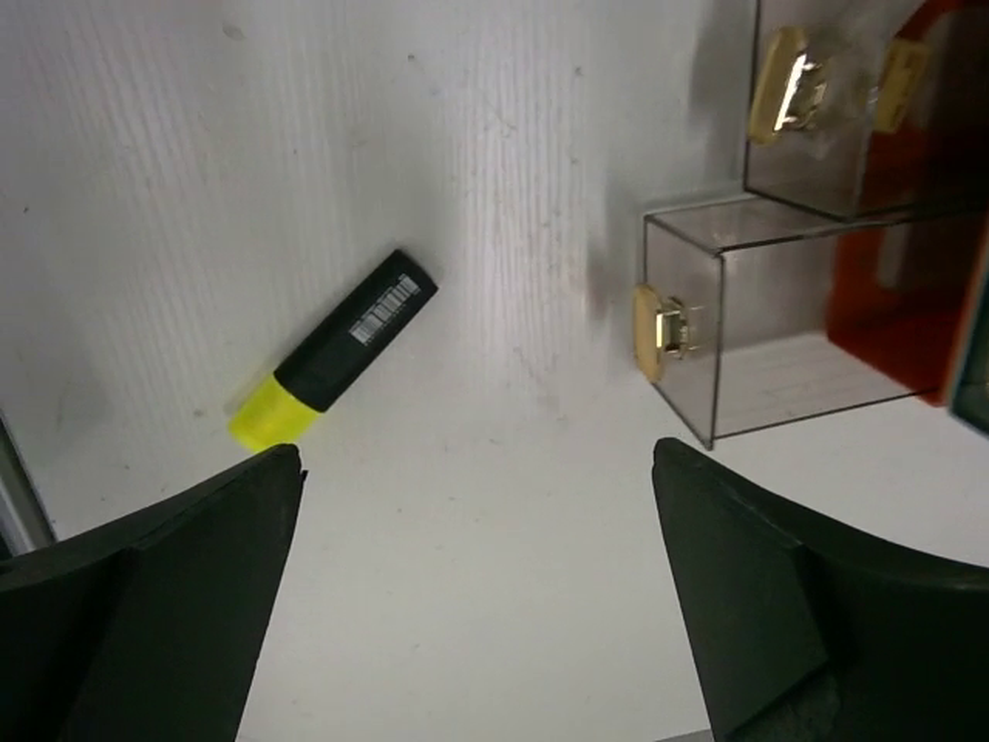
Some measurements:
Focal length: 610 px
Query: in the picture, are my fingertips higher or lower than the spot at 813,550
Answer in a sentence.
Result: The fingertips are higher in the picture.
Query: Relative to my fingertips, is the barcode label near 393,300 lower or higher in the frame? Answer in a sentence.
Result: The barcode label near 393,300 is higher in the frame.
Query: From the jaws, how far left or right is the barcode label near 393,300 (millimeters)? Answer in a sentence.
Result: The lateral offset of the barcode label near 393,300 from the gripper fingertips is 36 mm left.
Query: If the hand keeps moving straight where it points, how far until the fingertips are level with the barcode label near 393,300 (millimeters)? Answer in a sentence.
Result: Counting only the direction the gripper points, the barcode label near 393,300 is ahead of the jaw tips by 99 mm.
